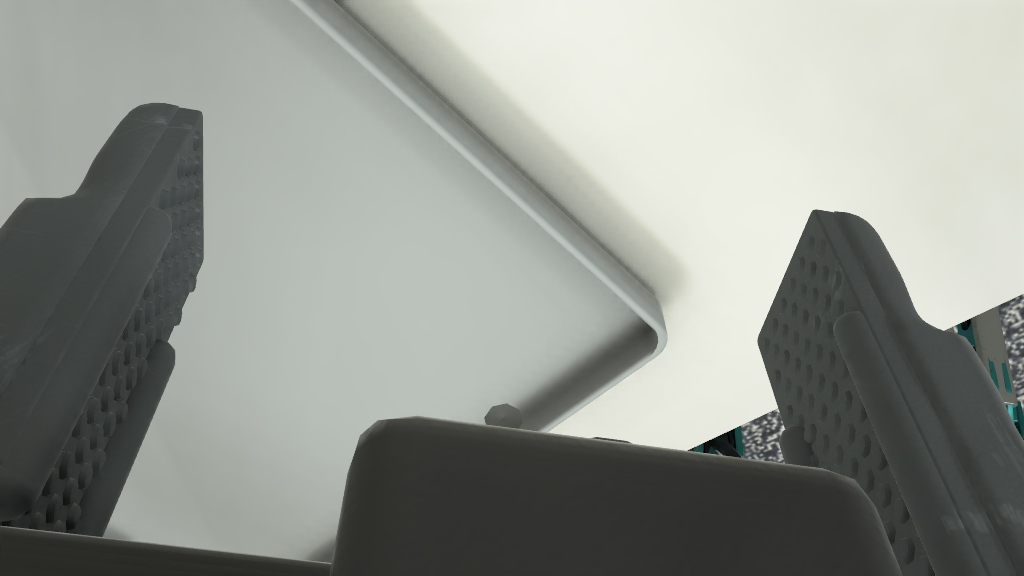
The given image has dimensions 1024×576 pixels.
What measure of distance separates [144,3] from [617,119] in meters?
0.172

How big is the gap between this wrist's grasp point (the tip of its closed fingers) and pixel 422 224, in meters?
0.230

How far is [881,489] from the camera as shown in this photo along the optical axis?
4.71 inches

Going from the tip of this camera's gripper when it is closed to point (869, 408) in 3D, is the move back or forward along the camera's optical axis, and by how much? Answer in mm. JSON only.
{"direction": "back", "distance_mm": 37}

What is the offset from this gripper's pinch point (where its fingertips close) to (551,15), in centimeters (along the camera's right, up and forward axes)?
(1.5, 8.7, 18.4)

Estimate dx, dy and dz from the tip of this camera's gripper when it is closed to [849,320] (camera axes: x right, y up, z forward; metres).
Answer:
(0.047, -0.013, -0.026)

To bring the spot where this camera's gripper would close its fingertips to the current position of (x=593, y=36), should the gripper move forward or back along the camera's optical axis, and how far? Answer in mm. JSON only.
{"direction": "forward", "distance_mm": 188}

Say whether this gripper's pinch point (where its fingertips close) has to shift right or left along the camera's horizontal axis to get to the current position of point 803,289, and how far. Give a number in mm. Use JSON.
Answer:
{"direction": "right", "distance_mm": 47}

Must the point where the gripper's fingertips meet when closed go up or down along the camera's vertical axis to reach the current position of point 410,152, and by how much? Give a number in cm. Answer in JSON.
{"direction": "up", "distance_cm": 4.2}

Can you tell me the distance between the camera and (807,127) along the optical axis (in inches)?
14.45

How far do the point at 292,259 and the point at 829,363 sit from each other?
0.290m

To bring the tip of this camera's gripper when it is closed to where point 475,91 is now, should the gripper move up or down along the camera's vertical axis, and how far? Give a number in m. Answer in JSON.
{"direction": "up", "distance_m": 0.063}

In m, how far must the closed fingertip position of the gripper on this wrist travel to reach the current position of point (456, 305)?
0.252

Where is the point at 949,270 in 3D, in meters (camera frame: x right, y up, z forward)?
(0.181, 0.007, 0.404)

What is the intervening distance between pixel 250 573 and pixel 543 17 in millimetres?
297

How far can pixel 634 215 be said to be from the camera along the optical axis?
38.9 cm

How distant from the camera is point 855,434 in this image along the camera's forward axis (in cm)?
13.0

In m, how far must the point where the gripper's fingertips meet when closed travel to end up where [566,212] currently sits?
0.232

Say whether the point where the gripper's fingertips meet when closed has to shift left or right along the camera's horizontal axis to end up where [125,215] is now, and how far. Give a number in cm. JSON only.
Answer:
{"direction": "left", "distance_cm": 4.6}

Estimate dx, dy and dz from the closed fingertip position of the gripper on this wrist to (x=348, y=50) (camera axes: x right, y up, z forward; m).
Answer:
(-0.053, 0.070, 0.165)
